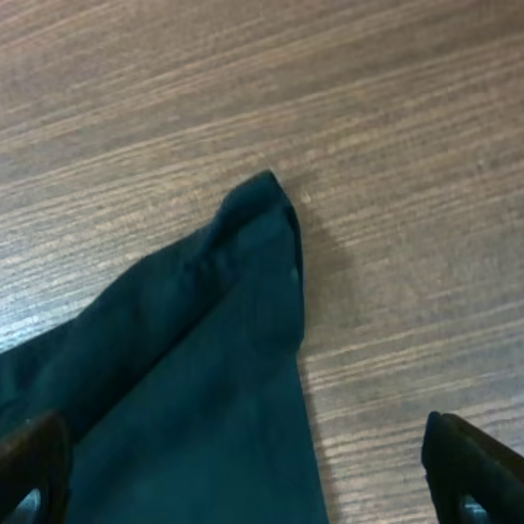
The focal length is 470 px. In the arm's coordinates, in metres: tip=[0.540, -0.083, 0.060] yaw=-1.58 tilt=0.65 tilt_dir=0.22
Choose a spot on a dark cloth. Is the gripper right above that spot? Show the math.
Dark cloth: at (163, 373)
Spot straight below the gripper: (290, 403)
Gap right in the picture ≈ -0.045 m
Gap up in the picture ≈ 0.009 m
Picture right, in the arm's axes = (cos(yaw), sin(yaw)) = (cos(-1.58), sin(-1.58)) = (-0.009, -1.000)
Picture up, in the arm's axes = (-sin(yaw), cos(yaw)) = (1.000, -0.009)
Move = gap right × picture right + gap up × picture up = -0.045 × (-0.009, -1.000) + 0.009 × (1.000, -0.009) = (0.009, 0.045) m
Target = tip + move = (0.540, -0.083) + (0.009, 0.045) = (0.549, -0.038) m
Length of the move = √(0.009² + 0.045²) = 0.046 m
Lined up (within 0.02 m)? 0.046 ≥ 0.02, so no
